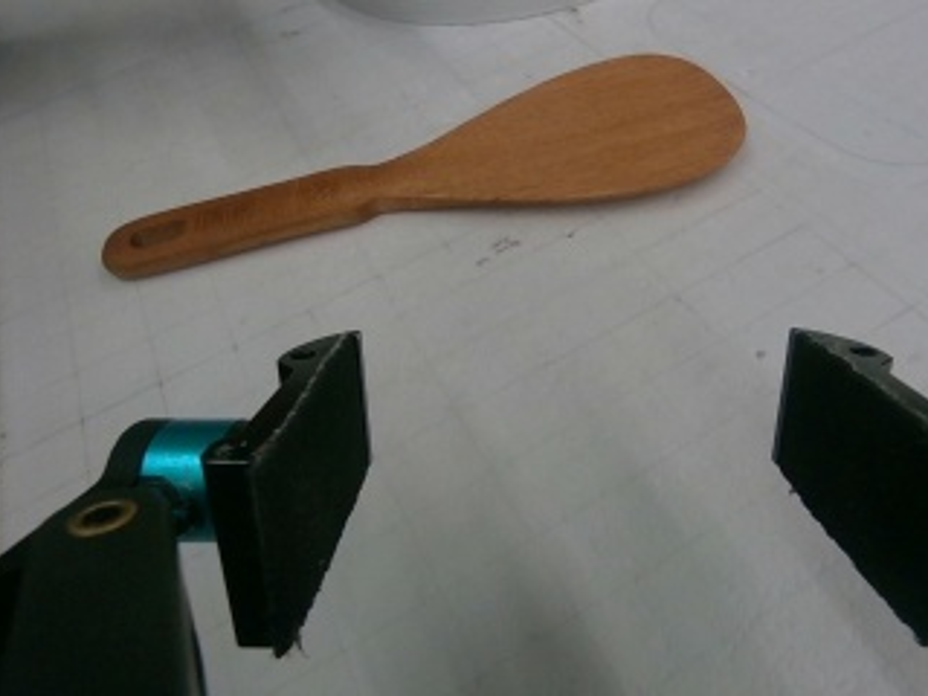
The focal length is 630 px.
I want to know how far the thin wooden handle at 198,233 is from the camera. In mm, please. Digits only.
211
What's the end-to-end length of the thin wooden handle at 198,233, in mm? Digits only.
97
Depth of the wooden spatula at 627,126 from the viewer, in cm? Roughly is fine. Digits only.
22
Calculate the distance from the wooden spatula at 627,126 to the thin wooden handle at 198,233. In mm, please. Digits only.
151
